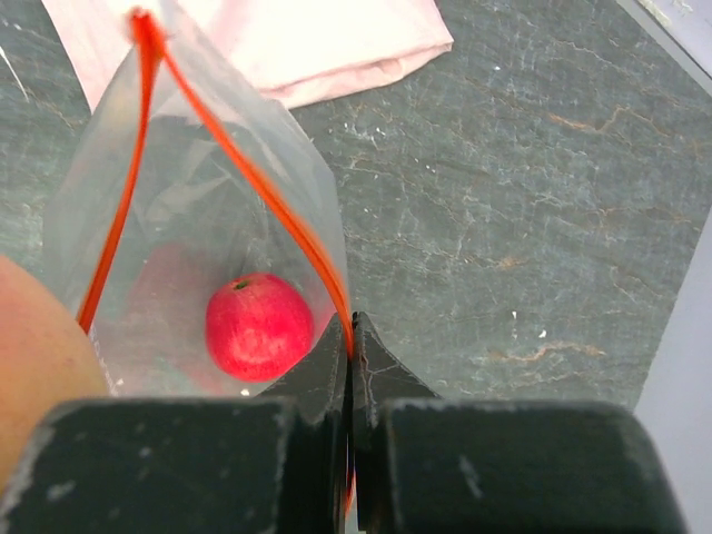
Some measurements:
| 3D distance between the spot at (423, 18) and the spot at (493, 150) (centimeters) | 14.4 |
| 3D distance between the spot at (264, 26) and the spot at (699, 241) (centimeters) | 59.1 |
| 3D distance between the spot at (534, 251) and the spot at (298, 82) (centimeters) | 29.9 |
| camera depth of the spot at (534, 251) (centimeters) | 47.1 |
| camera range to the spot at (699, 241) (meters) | 0.565 |
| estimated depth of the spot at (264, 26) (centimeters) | 33.2 |
